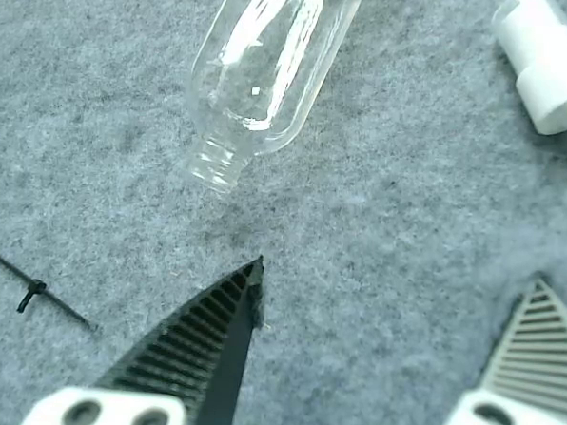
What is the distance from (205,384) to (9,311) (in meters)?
0.133

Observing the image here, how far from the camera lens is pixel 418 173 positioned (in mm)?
143

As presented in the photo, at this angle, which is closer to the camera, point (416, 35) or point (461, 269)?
point (461, 269)

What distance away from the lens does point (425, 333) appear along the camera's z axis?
0.428 feet

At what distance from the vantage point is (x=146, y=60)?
0.623 ft

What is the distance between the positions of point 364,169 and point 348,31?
0.057 m

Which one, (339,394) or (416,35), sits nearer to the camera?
(339,394)

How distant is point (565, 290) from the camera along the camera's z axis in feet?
0.405

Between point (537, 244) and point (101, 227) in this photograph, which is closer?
point (537, 244)

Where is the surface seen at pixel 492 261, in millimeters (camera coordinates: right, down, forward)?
(63, 15, 131)

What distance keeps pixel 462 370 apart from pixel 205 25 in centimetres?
16.4

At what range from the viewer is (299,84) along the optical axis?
0.165 meters

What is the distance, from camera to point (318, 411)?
0.133 meters

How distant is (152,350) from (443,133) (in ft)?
0.367

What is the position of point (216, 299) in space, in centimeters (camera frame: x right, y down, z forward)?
(-1.8, 2.3, 11.5)

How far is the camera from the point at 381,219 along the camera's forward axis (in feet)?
0.469

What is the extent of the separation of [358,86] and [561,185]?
73mm

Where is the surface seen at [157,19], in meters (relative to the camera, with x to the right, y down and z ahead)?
(-0.057, -0.088, 0.195)

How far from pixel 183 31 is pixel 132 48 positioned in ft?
0.084

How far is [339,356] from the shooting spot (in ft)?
0.445

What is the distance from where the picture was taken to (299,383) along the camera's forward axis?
0.137 meters
